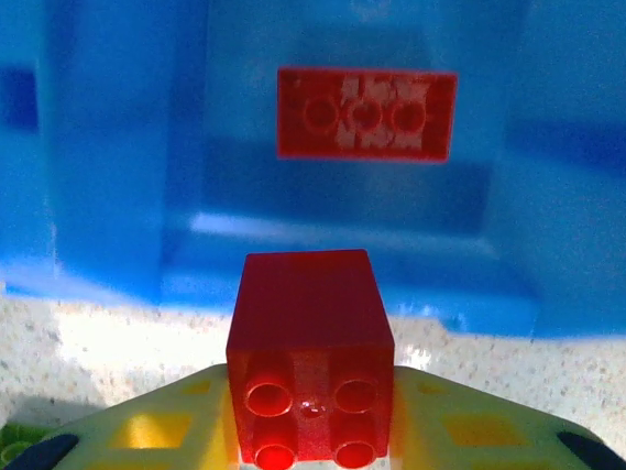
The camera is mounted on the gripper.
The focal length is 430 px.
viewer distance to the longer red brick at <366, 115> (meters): 0.157
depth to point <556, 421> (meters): 0.067
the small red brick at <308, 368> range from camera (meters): 0.080
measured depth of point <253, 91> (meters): 0.174
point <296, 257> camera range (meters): 0.107
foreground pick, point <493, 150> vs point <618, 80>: point <618, 80>
